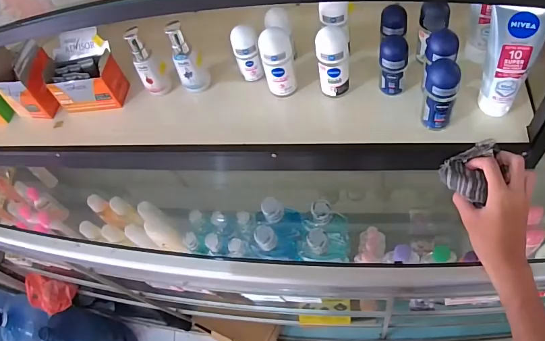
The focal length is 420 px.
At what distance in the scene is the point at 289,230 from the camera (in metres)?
0.67

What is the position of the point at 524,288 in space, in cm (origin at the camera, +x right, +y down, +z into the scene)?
(26.5, 13.5, 37.7)

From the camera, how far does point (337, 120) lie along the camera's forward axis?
1.770ft

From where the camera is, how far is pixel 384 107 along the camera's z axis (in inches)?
20.44

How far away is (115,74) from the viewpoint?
578 millimetres

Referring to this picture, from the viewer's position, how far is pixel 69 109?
0.61 meters

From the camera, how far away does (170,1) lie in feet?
1.67

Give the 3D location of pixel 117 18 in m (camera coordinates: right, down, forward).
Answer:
(-0.232, -0.204, 0.533)

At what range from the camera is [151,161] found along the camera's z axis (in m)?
0.88

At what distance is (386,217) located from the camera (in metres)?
1.14

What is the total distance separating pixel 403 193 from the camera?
3.745 ft
